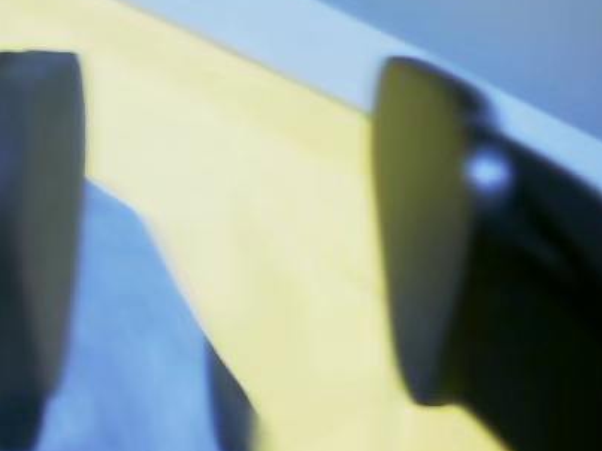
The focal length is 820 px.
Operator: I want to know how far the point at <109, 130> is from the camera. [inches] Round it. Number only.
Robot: 13
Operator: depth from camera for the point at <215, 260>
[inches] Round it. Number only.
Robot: 14
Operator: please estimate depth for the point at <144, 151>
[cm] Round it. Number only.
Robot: 35
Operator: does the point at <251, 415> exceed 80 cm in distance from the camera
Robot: nope
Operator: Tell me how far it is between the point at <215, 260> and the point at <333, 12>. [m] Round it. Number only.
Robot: 0.17
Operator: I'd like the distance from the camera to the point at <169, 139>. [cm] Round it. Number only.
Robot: 36
